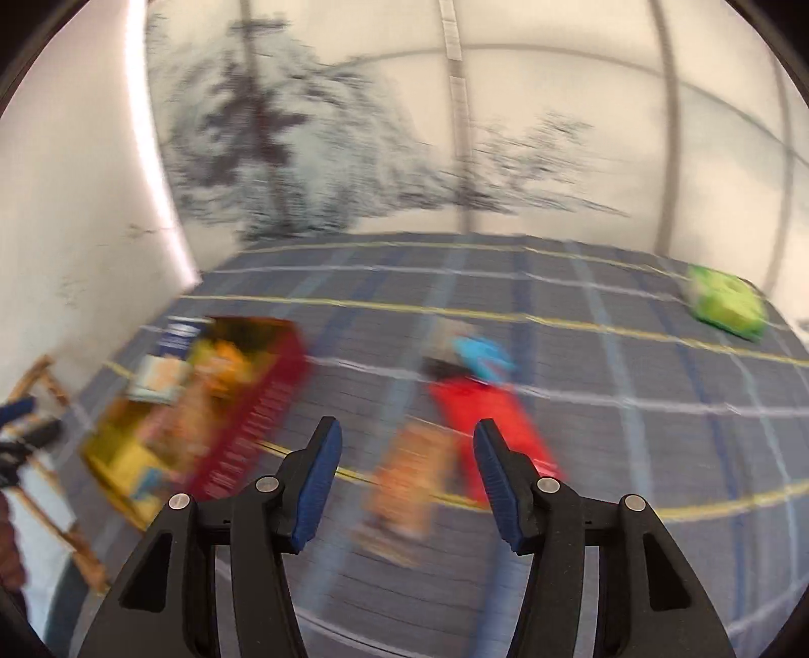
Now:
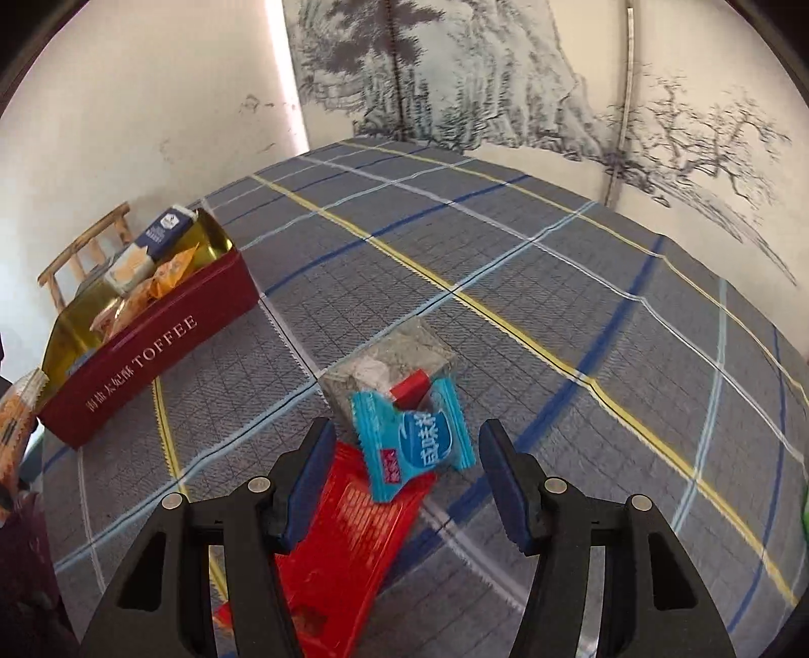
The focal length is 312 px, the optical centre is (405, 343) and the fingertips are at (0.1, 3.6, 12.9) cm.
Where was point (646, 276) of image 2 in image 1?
[526, 264]
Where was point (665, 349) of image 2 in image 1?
[556, 293]
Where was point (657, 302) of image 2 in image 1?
[539, 273]
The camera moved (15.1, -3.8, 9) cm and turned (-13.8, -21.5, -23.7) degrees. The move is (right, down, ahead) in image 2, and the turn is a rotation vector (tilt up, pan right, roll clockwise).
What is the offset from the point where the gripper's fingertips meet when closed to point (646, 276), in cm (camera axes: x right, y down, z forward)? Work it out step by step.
Match in image 1: (526, 264)
Lens distortion: too large to triangulate
Depth ≈ 22.0 cm
Right of the camera ≈ 22.4 cm
Down from the camera ≈ -6.2 cm
Offset = (right, down, depth) - fingertips = (22.4, -6.2, 22.0) - (0.1, 3.6, 12.9) = (22.3, -9.8, 9.1) cm
Is that point where the fingertips would close? no
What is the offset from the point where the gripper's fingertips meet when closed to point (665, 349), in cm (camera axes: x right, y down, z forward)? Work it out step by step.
Match in image 1: (556, 293)
Lens distortion: too large to triangulate
Depth ≈ 16.7 cm
Right of the camera ≈ 18.8 cm
Down from the camera ≈ 0.4 cm
Offset = (right, down, depth) - fingertips = (18.8, 0.4, 16.7) - (0.1, 3.6, 12.9) = (18.7, -3.2, 3.8) cm
Is that point where the fingertips would close? no
